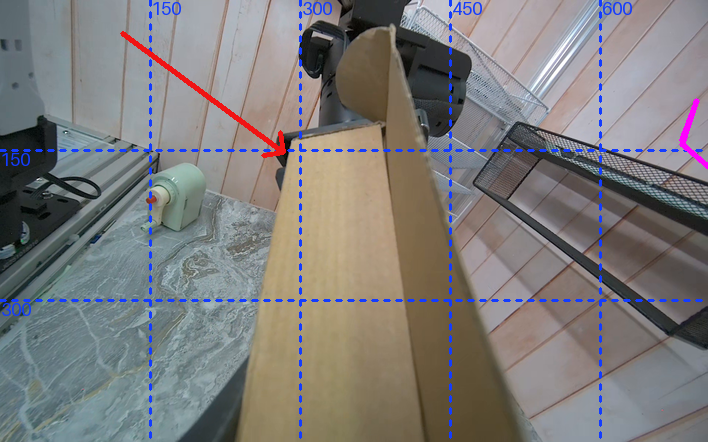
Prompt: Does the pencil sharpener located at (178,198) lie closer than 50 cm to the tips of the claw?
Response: Yes

